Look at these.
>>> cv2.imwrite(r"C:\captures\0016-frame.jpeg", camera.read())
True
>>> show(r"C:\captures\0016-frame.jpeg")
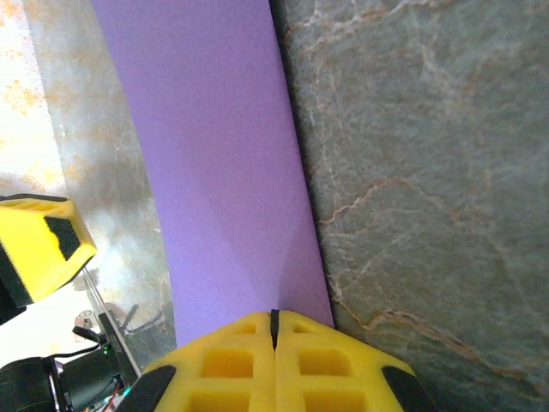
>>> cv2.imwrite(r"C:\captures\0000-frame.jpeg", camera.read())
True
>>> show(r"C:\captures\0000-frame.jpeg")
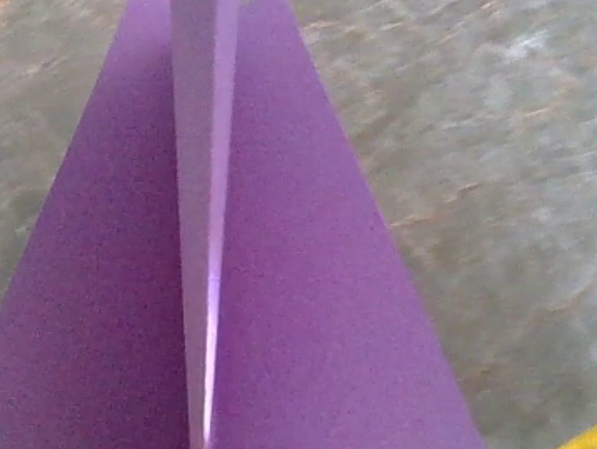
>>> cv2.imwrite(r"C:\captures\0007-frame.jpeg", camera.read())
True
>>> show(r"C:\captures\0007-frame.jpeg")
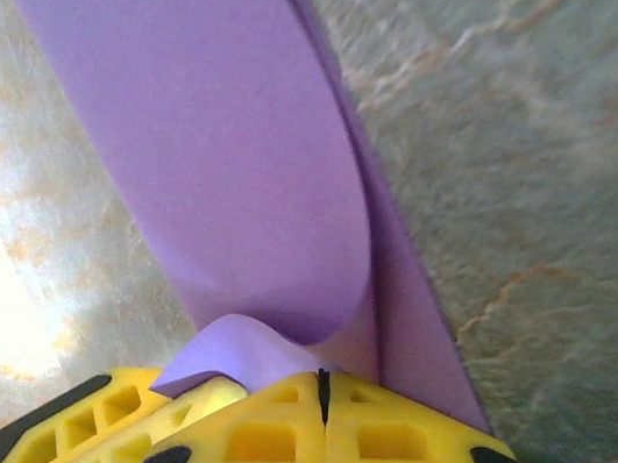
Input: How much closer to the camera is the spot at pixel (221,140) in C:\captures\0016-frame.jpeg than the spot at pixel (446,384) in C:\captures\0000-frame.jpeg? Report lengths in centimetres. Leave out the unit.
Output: 2.8
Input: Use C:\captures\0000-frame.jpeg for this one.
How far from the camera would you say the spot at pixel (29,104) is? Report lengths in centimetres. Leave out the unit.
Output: 16.7
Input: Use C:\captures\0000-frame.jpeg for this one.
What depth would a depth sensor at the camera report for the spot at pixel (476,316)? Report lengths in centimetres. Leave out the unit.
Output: 23.1
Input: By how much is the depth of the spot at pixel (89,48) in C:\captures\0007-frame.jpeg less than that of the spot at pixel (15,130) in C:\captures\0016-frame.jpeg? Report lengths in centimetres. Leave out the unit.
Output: 45.7
